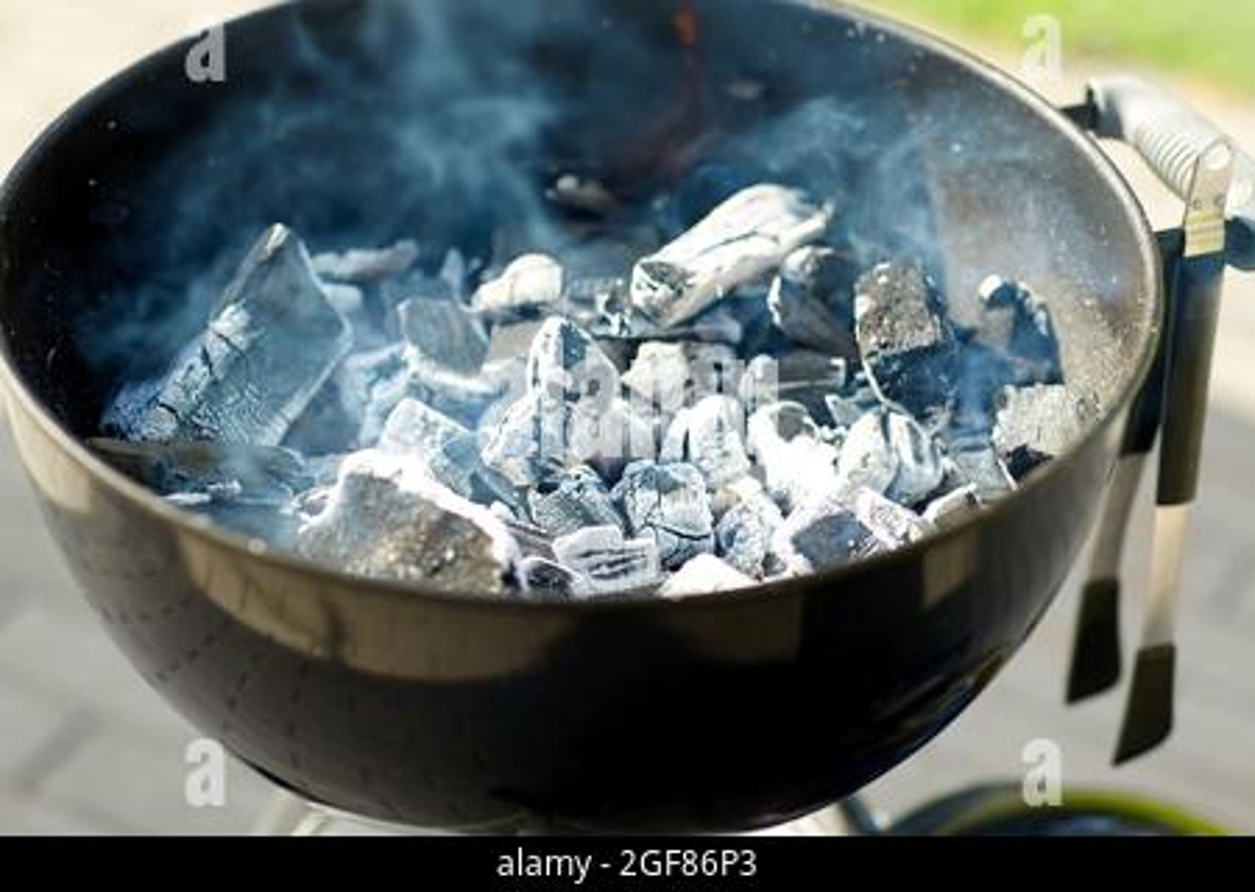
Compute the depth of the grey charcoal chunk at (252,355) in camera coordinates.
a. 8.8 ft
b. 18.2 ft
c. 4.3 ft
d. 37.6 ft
c.
